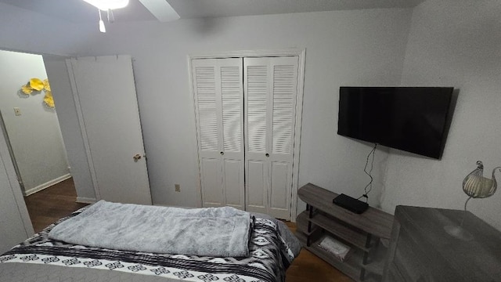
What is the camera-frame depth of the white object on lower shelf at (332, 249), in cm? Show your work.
Edge pixels: (321, 239), (347, 254)
Actual size across the view ≈ 29.4 cm
Size in pixels = √((347 - 321)² + (254 - 239)²) = 30 px
Focal length ≈ 200 px
Depth = focal length × actual size / size in pixels = 200 × 29.4 / 30 = 196.0 cm
